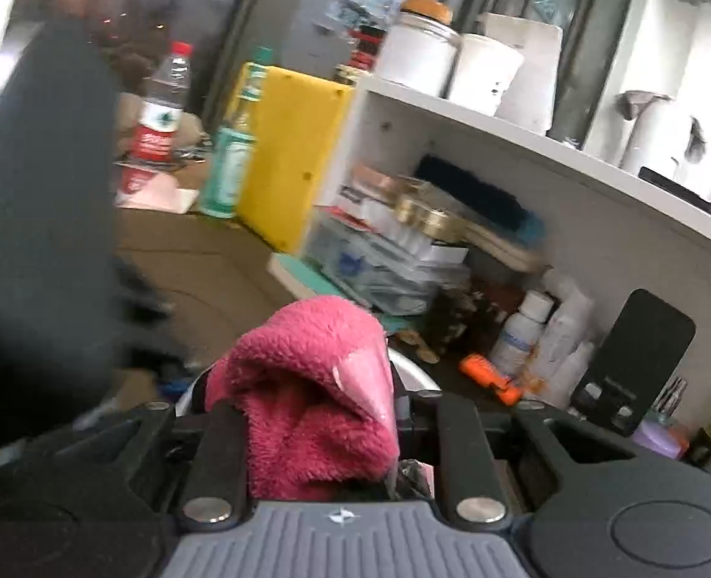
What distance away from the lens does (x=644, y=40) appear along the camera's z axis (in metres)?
2.112

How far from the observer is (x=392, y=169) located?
0.565 m

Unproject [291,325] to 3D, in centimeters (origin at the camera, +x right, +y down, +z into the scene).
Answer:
(-1.3, 0.7, 9.3)

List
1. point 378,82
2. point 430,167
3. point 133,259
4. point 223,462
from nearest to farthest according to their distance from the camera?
point 223,462, point 133,259, point 378,82, point 430,167

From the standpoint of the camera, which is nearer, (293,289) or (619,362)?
(619,362)

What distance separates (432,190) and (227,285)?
0.263 meters

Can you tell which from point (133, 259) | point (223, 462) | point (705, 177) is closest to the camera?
point (223, 462)

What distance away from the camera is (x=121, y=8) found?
75.7 centimetres

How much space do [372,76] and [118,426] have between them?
47.8 cm

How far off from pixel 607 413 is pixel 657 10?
3018 millimetres

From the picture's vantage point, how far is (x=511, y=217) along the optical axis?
1.637 ft

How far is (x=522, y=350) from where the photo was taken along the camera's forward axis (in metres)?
0.457

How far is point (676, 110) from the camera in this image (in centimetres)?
194.7

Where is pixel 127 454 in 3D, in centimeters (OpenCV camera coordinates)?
(-3.8, 2.8, 6.8)

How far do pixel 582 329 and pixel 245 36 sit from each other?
37.31 inches

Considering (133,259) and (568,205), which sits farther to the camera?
(568,205)

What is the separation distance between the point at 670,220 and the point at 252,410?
1.152ft

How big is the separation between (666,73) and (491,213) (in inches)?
111.00

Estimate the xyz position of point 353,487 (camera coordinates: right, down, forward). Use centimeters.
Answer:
(0.0, 3.8, 8.4)

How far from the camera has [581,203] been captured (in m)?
0.478

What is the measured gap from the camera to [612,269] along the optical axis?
0.454m

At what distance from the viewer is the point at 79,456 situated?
6.6 centimetres
